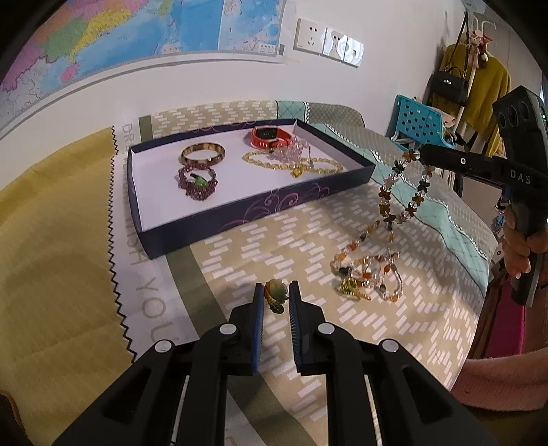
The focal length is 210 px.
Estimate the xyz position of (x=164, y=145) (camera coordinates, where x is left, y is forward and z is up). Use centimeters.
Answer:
(15.9, 25.3, 13.2)

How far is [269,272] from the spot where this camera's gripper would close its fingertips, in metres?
0.033

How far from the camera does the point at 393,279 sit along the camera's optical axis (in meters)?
0.172

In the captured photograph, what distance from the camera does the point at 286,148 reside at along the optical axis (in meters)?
0.279

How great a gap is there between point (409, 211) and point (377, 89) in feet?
2.201

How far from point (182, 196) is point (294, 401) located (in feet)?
0.683

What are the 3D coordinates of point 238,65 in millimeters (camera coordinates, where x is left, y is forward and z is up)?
(71, 311, 343)

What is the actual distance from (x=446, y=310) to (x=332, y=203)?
173 millimetres

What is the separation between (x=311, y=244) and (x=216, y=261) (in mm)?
84

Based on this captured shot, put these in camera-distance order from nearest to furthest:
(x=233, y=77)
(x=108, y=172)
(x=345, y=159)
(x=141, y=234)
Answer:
(x=141, y=234) → (x=108, y=172) → (x=345, y=159) → (x=233, y=77)

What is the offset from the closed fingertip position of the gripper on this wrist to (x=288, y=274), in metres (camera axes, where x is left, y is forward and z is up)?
(-0.011, 0.033, 0.005)

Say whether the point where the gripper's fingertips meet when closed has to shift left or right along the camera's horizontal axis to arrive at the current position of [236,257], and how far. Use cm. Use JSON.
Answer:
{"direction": "left", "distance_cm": 3.0}

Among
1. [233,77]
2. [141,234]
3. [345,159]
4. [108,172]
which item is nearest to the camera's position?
[141,234]

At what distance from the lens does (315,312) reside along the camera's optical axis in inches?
3.58

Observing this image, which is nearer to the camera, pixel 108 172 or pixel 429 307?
pixel 429 307

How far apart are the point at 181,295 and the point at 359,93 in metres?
0.728

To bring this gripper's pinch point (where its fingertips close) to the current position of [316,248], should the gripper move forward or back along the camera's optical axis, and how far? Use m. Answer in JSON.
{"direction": "forward", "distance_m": 0.055}

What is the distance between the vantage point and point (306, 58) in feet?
1.198

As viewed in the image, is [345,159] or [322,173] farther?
[345,159]

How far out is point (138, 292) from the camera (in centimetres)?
13.0

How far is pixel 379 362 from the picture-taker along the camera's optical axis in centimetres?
6.2

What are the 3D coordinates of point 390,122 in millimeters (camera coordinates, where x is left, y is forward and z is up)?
(-520, 731, 512)

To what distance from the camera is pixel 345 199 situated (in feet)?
0.805

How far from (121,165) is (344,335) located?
0.330 metres

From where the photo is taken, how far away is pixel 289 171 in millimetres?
267

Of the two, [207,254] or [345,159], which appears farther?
[345,159]

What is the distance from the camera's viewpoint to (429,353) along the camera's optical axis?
0.377ft
